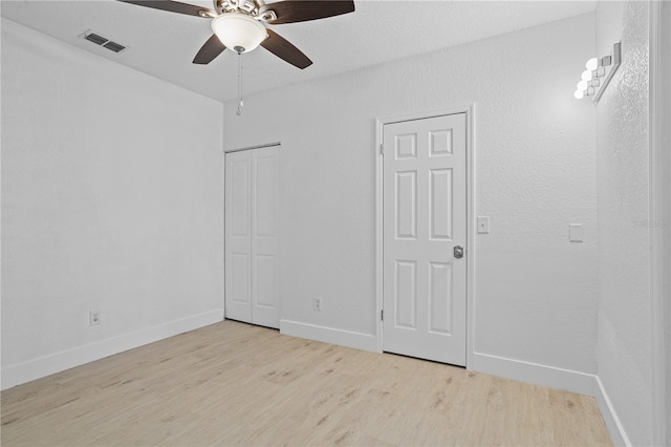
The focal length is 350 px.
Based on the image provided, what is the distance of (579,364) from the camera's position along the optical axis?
2373 millimetres

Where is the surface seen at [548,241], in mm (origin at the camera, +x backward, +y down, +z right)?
(-2477, 129, 1499)

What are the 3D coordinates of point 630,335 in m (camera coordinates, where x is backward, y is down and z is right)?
(-1.58, 0.50, 1.32)

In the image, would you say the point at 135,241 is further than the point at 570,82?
Yes

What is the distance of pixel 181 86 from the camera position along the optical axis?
3672 millimetres

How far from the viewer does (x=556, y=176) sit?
2.46 m

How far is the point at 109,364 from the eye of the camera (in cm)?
288

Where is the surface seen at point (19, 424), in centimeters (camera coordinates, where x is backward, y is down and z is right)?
(-201, 115, -181)

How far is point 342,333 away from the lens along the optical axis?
3.30m

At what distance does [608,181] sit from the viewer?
1.99m

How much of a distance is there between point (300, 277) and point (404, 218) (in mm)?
1243

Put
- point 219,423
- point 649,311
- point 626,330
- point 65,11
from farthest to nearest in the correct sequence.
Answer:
point 65,11
point 219,423
point 626,330
point 649,311

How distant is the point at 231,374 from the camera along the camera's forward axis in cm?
268

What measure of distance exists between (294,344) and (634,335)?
2.56 m

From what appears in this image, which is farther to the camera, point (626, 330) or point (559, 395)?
point (559, 395)

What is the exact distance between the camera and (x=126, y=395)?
2.35 metres

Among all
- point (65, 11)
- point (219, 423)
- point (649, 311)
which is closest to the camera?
point (649, 311)

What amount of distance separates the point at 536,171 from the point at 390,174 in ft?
3.63

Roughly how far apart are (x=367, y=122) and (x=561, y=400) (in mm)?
2535

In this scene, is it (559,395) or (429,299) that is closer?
(559,395)

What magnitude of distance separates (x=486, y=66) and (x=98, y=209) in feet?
11.1

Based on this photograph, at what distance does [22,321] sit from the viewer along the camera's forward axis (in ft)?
8.39

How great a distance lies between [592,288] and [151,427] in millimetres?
2863
